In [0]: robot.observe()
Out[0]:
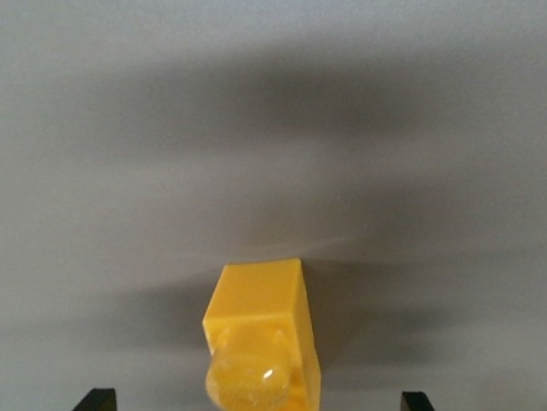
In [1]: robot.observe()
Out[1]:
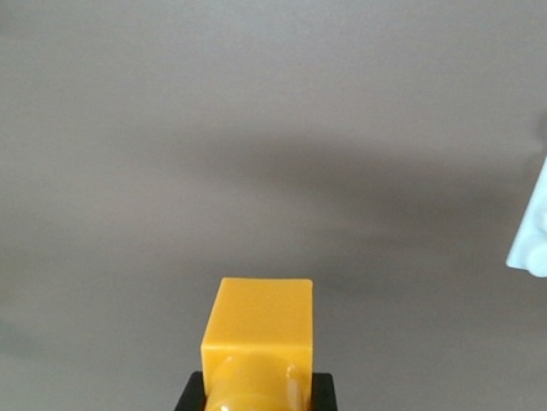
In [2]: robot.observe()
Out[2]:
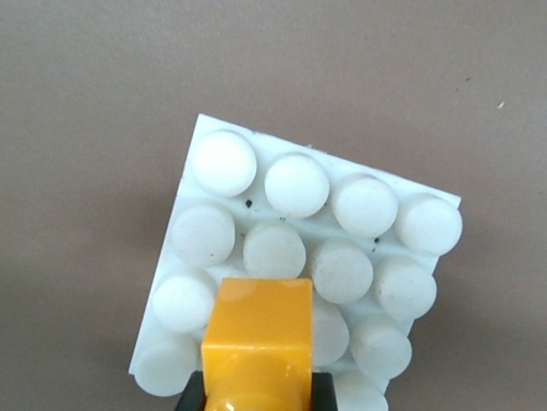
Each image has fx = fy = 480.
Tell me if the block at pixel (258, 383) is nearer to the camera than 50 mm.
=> No.
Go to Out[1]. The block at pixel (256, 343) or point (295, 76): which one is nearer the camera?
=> block at pixel (256, 343)
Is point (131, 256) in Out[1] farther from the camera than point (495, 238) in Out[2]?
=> Yes.
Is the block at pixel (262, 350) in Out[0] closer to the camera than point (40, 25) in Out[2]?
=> Yes.
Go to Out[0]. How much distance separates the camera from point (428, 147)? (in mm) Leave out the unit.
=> 164
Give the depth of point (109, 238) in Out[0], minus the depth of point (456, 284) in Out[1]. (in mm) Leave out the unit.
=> -175
